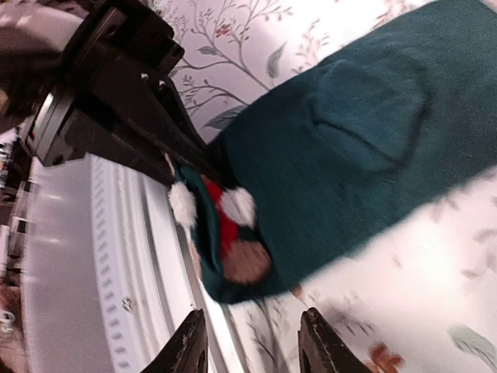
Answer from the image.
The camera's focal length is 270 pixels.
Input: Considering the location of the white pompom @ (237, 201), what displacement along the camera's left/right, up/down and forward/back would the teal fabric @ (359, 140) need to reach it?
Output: left by 1.9 inches, down by 1.0 inches and forward by 0.6 inches
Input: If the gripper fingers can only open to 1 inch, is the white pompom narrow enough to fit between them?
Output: yes
